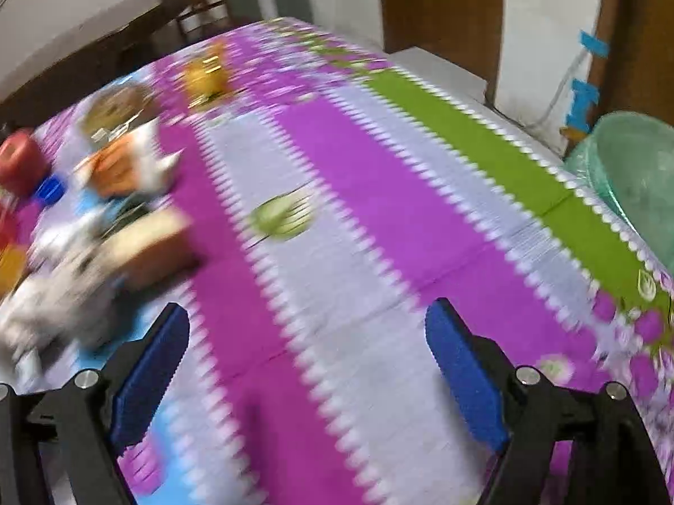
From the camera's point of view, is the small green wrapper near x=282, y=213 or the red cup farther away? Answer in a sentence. Out of the red cup and the small green wrapper near x=282, y=213, the one further from the camera is the red cup.
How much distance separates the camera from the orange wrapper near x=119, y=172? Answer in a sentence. The orange wrapper near x=119, y=172 has a depth from the camera of 10 in.
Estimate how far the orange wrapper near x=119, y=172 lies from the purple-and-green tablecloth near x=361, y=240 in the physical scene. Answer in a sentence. The real-world distance between the purple-and-green tablecloth and the orange wrapper near x=119, y=172 is approximately 8 in.
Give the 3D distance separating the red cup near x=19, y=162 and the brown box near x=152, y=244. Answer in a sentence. The distance separating the red cup and the brown box is roughly 11 in.
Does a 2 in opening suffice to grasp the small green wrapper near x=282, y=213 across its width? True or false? True.
